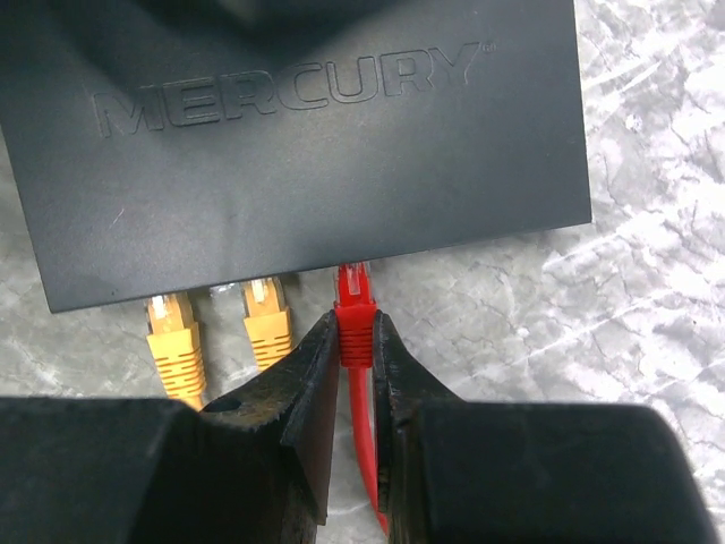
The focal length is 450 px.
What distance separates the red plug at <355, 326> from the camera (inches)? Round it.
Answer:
5 in.
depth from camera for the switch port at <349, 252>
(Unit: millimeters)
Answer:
128 mm.
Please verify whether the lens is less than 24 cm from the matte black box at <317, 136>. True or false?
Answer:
True.
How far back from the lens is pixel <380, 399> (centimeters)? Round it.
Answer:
8 cm.
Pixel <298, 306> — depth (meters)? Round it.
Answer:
0.15 m.
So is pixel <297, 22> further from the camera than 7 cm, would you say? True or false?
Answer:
True.
